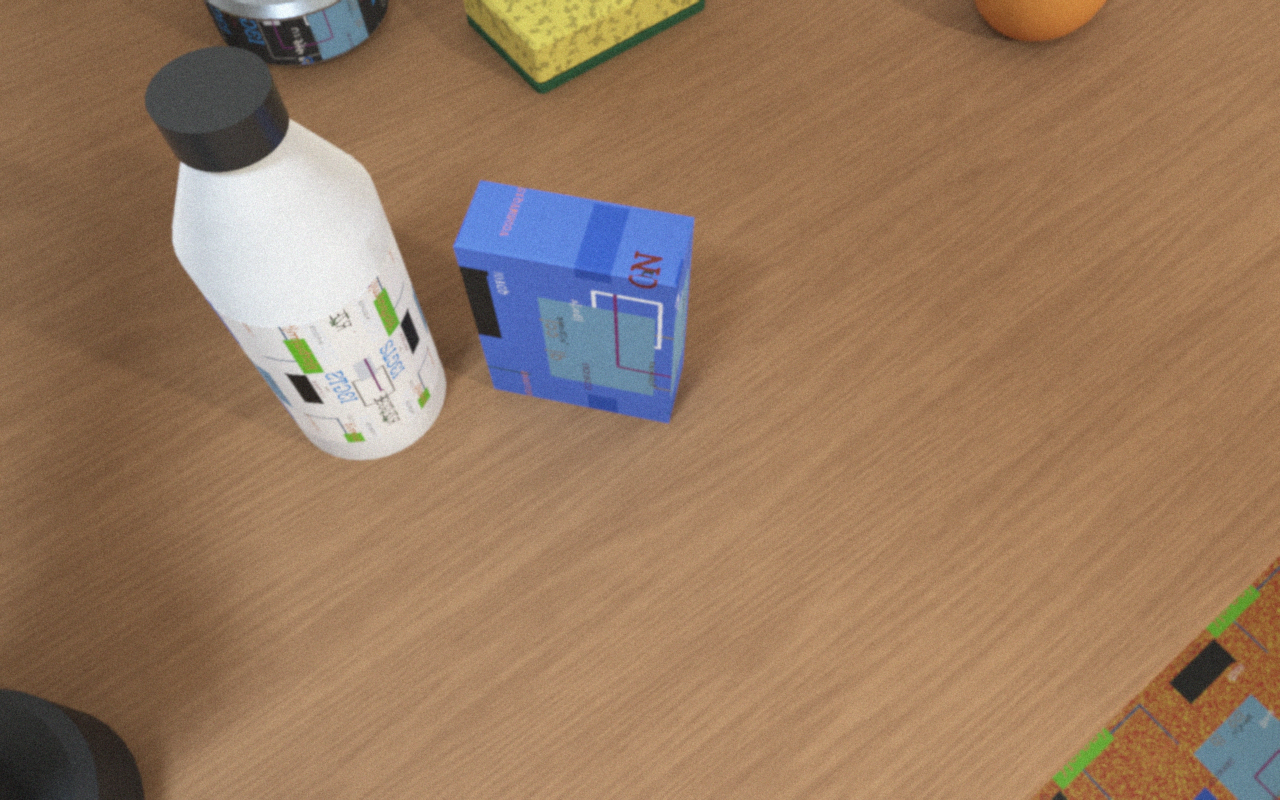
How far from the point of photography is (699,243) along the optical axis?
1.268ft

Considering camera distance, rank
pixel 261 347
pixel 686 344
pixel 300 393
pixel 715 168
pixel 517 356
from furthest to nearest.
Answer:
1. pixel 715 168
2. pixel 686 344
3. pixel 517 356
4. pixel 300 393
5. pixel 261 347

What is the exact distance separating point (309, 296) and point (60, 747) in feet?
0.480

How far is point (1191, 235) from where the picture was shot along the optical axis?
0.388 metres

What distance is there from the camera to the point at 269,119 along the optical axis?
221 mm

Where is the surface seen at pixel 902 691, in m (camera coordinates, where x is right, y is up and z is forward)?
(0.086, -0.096, 0.296)

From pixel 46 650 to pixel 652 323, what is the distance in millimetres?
231

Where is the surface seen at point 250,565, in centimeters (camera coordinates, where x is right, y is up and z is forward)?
(-13.7, -5.8, 31.7)

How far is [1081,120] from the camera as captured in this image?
0.421 metres

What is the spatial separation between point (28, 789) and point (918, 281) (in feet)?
1.148

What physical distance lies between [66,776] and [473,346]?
19.2 cm

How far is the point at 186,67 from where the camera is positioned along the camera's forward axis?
0.731 feet

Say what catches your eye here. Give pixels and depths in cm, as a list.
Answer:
- box [578,297]: 28.3 cm

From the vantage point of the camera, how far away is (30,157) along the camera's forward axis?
41.1 centimetres

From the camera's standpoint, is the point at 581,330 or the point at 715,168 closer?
the point at 581,330

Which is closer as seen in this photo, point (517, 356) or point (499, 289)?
point (499, 289)

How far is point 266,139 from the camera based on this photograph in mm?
223

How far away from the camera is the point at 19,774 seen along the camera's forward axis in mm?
252
